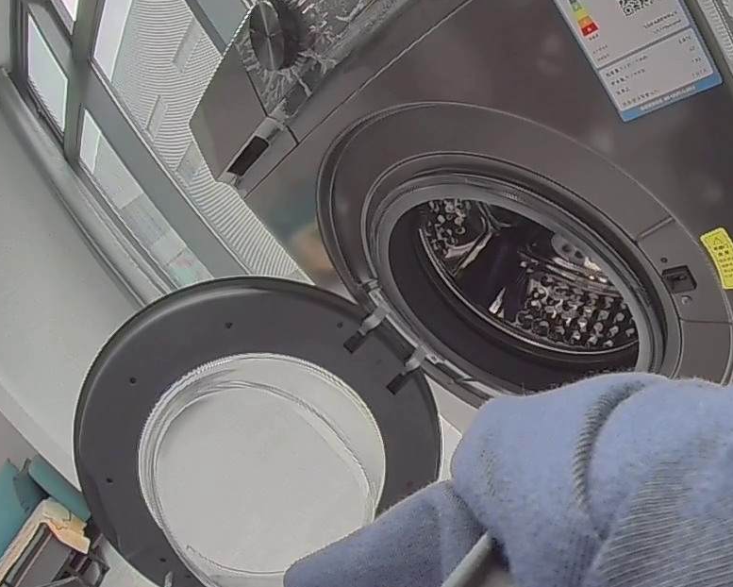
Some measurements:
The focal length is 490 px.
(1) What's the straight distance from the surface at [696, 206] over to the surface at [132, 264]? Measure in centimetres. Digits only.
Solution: 419.9
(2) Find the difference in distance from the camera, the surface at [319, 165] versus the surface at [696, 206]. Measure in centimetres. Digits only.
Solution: 24.3
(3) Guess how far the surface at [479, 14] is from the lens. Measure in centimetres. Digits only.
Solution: 26.9
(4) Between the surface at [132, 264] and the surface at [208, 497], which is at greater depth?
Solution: surface at [132, 264]
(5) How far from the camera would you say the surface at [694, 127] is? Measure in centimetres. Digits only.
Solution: 22.3
